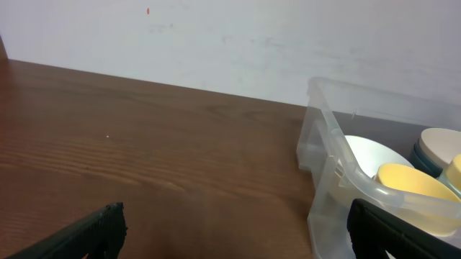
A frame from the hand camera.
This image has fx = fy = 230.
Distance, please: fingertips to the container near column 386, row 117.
16.9 inches
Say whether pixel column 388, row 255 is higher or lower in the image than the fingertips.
lower
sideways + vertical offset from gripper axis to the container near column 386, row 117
right: 10.9 inches and down: 3.6 inches
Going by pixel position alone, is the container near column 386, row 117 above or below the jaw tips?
above
